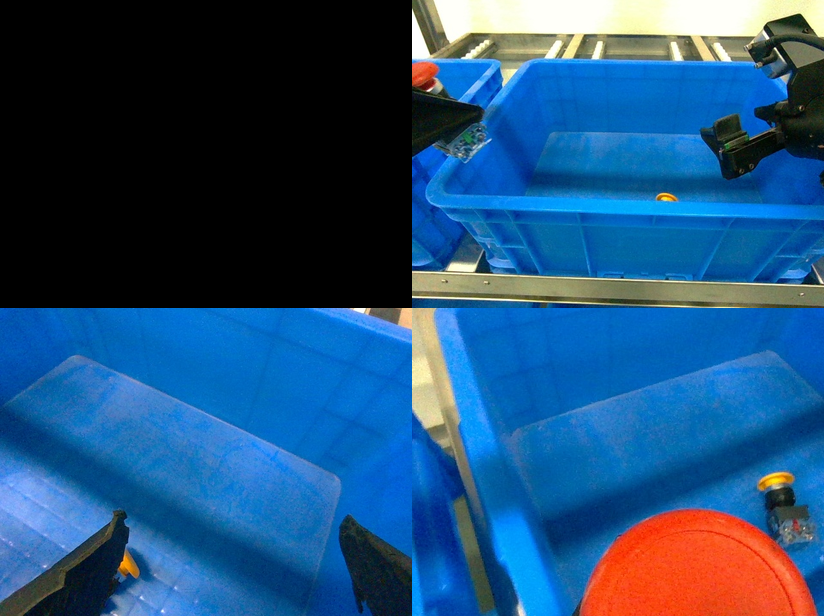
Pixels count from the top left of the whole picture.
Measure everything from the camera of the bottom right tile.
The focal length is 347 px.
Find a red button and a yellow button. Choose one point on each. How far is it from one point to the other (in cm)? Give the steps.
Red button: pixel (697, 603), depth ≈ 6.3 cm
Yellow button: pixel (783, 505), depth ≈ 35.5 cm
Offset in the image plane ≈ 13.3 cm
Depth offset = 35.5 - 6.3 = 29.2 cm
Total distance = √(offset in the image plane² + depth offset²) = √(13.3² + 29.2²) = 32.1 cm
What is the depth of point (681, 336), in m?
0.40
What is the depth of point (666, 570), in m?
0.07
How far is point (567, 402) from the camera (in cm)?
39.7
